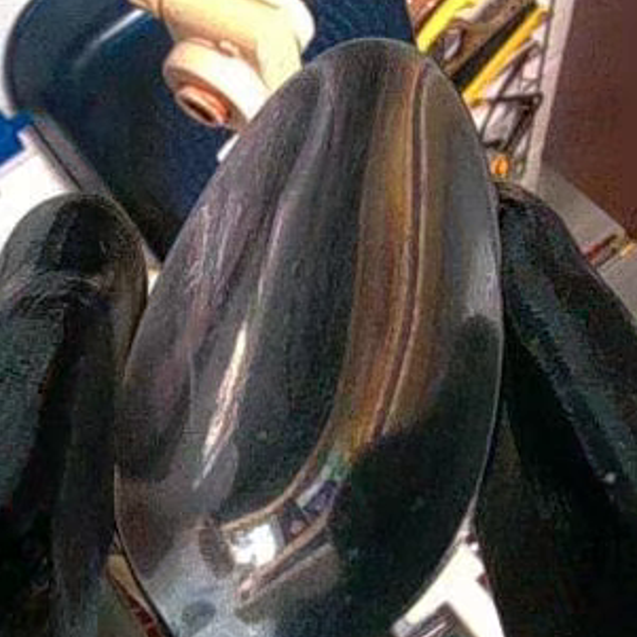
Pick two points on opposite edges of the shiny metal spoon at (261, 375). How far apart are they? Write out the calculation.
True size ≈ 3.4 cm
Endpoints: (130, 371), (500, 384)
Apparent size = √((500 − 130)² + (384 − 371)²) = 370 px
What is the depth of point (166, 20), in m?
0.330
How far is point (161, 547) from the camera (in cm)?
7.3
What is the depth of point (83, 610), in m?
0.069
